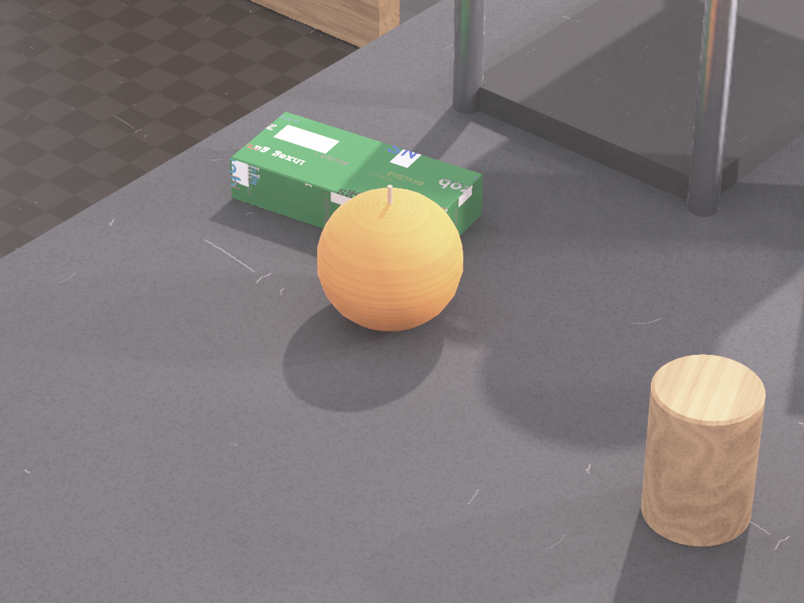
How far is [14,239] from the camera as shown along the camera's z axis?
2628mm

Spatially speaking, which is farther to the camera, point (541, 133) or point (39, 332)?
point (541, 133)

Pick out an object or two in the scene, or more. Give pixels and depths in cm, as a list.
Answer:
- cylinder (702, 449): 104.4 cm

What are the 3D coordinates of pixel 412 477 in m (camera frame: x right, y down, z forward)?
(0.005, 0.083, 1.118)

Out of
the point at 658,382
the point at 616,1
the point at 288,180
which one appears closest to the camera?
the point at 658,382

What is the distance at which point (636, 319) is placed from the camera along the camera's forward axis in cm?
122.0

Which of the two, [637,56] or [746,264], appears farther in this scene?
[637,56]

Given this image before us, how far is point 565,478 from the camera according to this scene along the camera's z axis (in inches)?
44.01

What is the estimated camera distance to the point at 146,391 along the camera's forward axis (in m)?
1.171

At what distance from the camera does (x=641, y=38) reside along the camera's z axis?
1.422 metres

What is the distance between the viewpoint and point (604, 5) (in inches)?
57.30

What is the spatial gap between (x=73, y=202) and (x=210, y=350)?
152.1 cm

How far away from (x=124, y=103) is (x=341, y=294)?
5.662 ft

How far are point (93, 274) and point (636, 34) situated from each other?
0.381 meters

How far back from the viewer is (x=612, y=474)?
1.120m

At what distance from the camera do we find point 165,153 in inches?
109.15

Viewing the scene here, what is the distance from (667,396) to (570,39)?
0.421 metres

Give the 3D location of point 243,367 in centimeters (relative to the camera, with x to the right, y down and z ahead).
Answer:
(-8.0, 3.3, 118.7)
